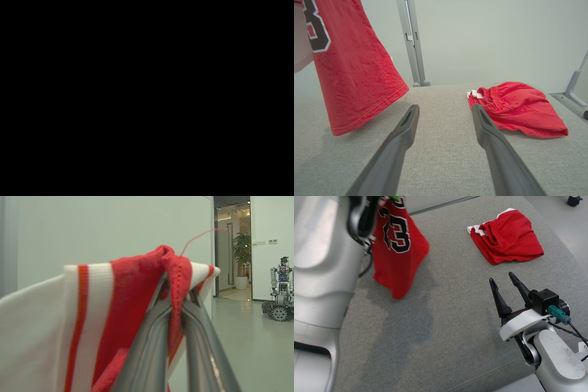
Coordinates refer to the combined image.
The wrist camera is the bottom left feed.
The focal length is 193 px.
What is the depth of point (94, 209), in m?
0.528
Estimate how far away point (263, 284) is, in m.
3.420
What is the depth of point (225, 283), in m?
4.516
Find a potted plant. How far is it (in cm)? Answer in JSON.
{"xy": [241, 253], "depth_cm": 414.9}
